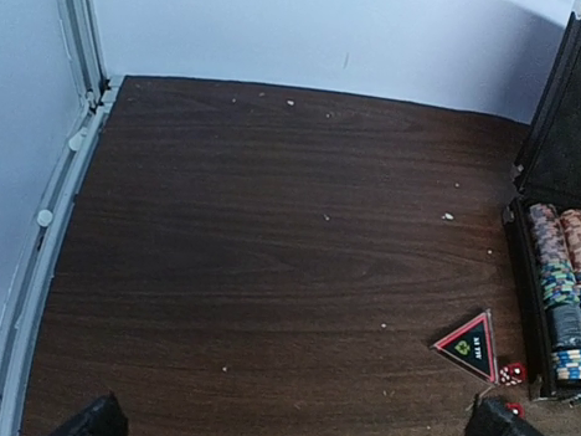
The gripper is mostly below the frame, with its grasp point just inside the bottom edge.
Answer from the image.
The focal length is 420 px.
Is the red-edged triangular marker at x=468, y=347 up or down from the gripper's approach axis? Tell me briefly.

Shift down.

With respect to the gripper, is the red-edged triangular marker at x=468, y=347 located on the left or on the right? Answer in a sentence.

To bring the tool in line with the red-edged triangular marker at x=468, y=347, nudge it right.

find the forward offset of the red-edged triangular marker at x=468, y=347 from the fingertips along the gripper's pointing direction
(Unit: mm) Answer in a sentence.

Depth-wise, along the approach, the red-edged triangular marker at x=468, y=347 lies in front of the fingers by 180 millimetres.

